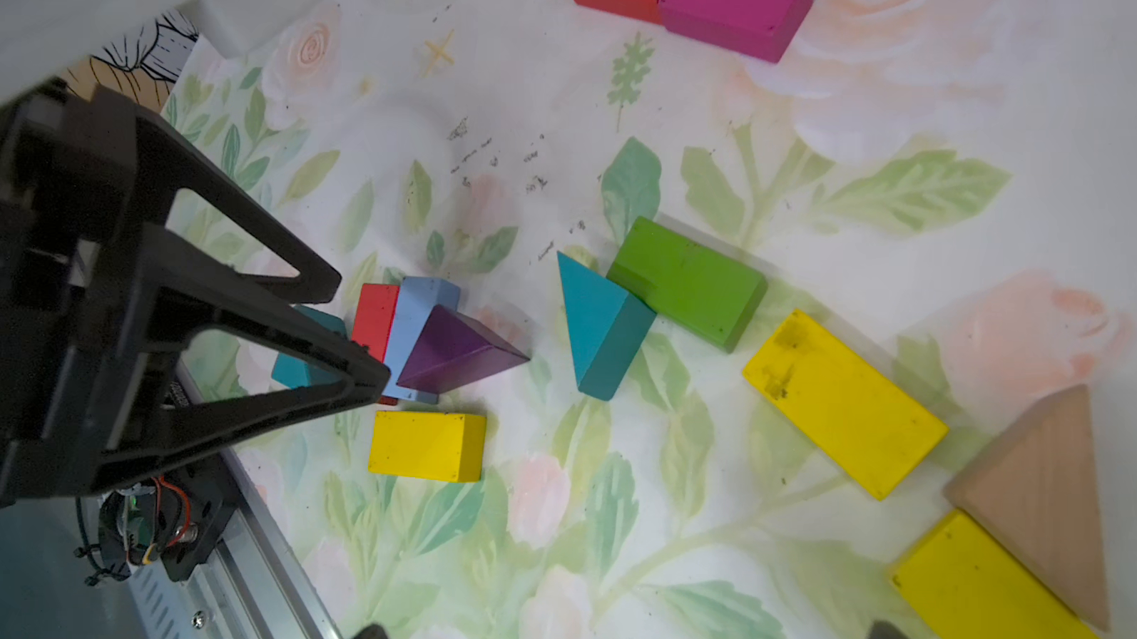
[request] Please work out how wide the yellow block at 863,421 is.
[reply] About 1 inch, judging by the image.
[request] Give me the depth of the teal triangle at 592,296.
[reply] 7 inches or so.
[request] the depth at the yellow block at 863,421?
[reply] Close to 6 inches.
